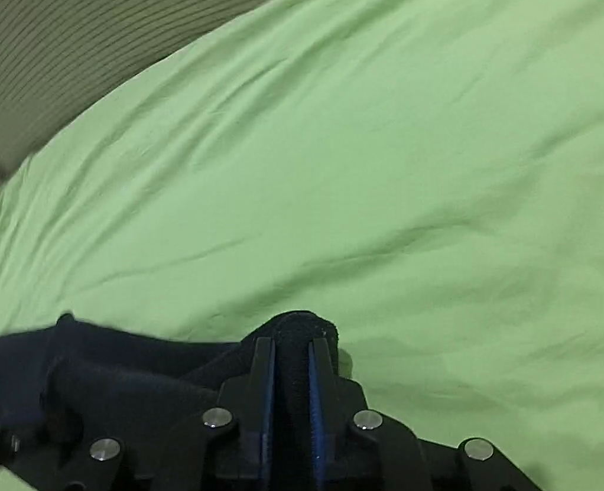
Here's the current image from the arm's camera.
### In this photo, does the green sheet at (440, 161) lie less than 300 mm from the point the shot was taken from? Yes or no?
Yes.

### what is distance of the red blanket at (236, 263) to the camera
I don't see any red blanket in this image.

